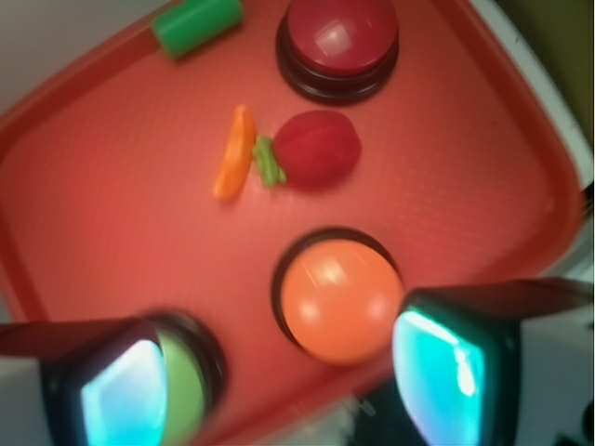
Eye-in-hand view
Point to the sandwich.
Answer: Not visible.
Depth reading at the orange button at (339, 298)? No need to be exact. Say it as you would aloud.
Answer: Eighteen centimetres.
